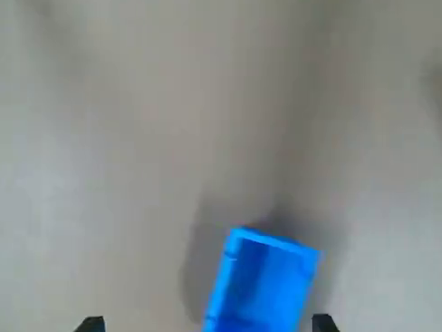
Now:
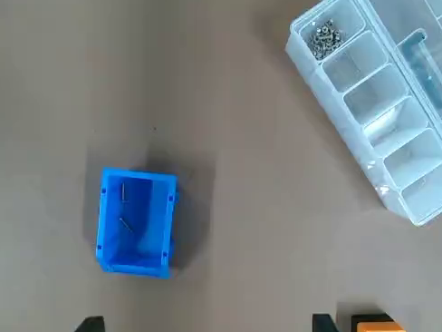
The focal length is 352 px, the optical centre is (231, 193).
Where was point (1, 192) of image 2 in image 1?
[97, 230]
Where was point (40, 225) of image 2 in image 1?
[134, 273]
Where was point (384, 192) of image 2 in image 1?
out of view
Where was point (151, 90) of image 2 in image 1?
[289, 140]
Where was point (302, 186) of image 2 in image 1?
out of view
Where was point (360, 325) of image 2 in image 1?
out of view
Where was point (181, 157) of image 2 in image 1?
[310, 221]
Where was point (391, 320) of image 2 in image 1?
out of view
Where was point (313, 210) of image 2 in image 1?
out of view
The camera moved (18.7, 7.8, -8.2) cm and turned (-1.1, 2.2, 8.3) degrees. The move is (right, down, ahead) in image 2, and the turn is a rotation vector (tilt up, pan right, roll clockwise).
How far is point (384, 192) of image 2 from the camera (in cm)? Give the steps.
In image 1: out of view, so can't triangulate
Estimated depth ≈ 58.4 cm
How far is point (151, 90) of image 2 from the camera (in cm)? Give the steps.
In image 1: (289, 140)
Lens distortion: small
Without the rotation = (289, 140) rotated by (1.1, -2.2, -8.3) degrees = (267, 127)
Shift in x = 267 - 151 = 116 px
Pixels from centre = 267 - 231 = 36 px
Depth = (focal length × move right - pixels from centre × move ahead) / shift = (352 × 18.7 - 36 × (-8.2)) / 116 = (6582.4 - (-295.2)) / 116 = 6877.6 / 116 = 59.3 cm
